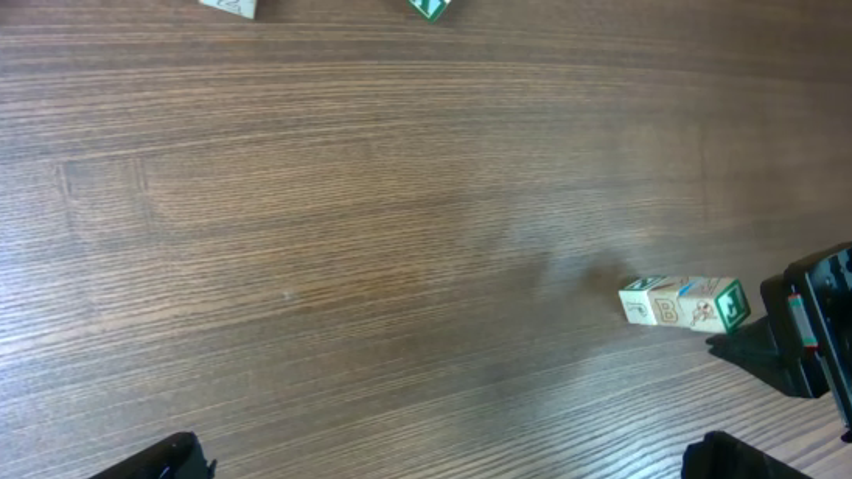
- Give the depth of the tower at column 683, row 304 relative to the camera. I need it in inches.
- 14.3 inches
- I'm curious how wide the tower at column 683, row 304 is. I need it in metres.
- 0.037 metres
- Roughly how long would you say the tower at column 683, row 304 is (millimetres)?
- 95 millimetres
